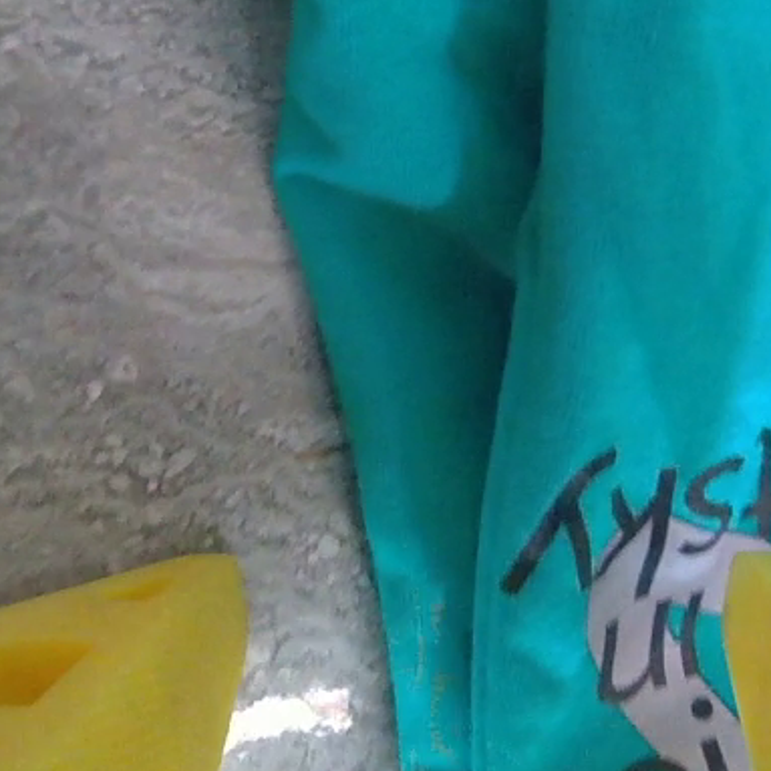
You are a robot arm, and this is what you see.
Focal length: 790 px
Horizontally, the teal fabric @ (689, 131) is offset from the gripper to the right.
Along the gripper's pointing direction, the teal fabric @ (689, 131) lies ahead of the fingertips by 2.0 cm.
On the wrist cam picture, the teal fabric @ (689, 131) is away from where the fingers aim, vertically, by 5.0 cm up.
